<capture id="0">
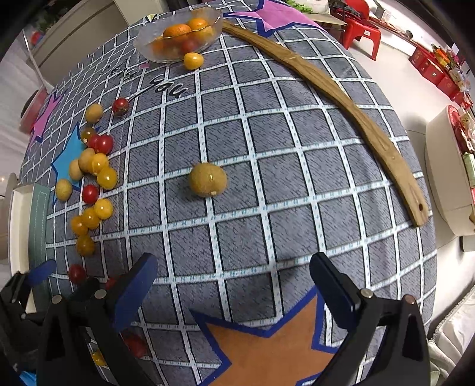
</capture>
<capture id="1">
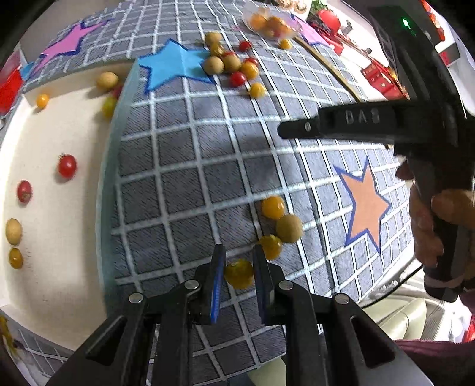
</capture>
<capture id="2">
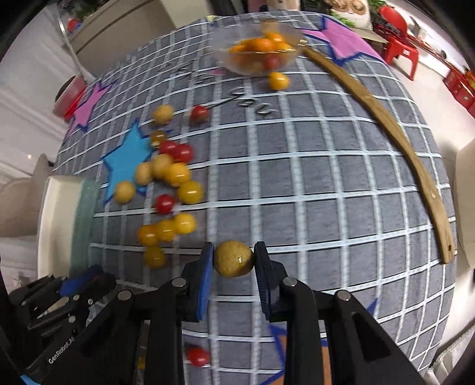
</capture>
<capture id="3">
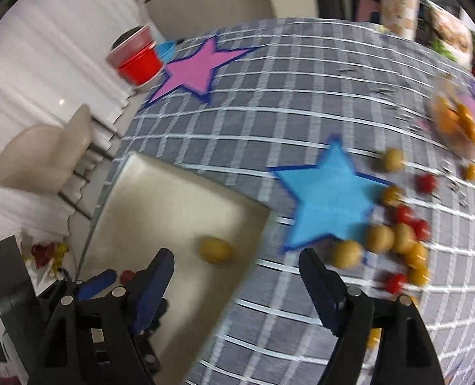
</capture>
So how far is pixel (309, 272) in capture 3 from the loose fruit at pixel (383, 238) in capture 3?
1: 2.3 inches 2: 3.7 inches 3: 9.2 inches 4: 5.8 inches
2
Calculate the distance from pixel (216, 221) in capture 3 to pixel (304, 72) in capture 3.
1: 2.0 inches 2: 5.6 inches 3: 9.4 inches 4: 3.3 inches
3
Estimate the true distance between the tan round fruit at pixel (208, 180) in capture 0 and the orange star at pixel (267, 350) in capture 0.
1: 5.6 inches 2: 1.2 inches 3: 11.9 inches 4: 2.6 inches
1
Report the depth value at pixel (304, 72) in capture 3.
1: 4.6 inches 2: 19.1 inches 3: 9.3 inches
3
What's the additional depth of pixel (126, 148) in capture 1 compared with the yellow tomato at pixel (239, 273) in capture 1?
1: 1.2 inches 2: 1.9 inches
1
